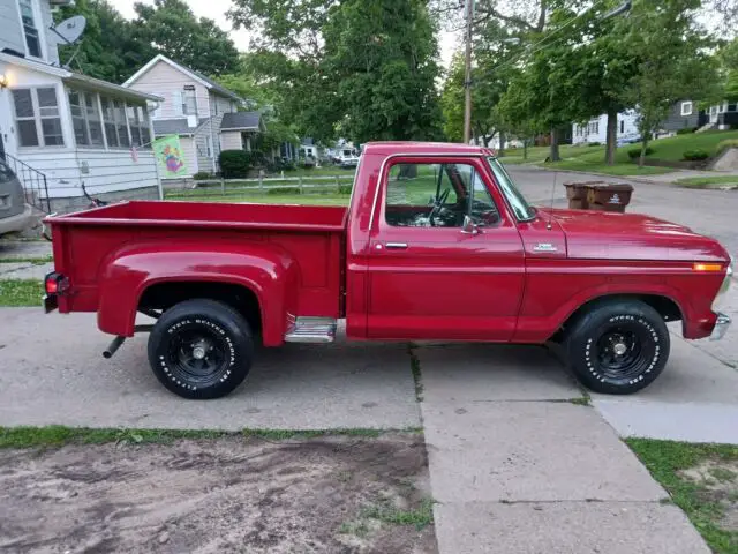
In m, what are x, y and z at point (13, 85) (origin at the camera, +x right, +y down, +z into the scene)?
(-9.24, -4.95, 15.01)

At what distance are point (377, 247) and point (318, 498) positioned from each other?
1.81 metres

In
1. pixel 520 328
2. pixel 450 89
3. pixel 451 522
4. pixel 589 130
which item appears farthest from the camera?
pixel 589 130

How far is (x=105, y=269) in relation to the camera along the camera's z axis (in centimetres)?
421

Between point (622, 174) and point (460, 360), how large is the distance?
1096 inches

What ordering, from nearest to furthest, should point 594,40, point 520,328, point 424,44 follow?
point 520,328 → point 424,44 → point 594,40

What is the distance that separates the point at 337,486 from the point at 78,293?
2549mm

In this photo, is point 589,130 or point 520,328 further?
point 589,130

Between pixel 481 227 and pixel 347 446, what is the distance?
183 centimetres

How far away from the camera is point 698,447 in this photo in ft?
12.2

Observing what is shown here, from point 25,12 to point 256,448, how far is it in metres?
18.2

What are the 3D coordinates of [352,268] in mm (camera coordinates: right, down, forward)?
(-124, -64, 4289)

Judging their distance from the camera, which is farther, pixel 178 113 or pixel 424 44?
pixel 178 113

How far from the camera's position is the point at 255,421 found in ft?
13.4

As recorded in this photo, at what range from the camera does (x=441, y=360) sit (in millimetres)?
5262

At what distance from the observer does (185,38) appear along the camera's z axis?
180 feet

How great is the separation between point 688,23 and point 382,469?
28.9 metres

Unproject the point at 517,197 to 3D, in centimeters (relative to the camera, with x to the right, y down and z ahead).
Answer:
(114, -61, 443)

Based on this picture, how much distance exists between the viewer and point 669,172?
2961 centimetres

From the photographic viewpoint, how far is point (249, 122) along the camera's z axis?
123ft

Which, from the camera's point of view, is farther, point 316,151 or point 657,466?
point 316,151

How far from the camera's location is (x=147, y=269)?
414 centimetres

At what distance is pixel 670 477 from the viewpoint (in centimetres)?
334
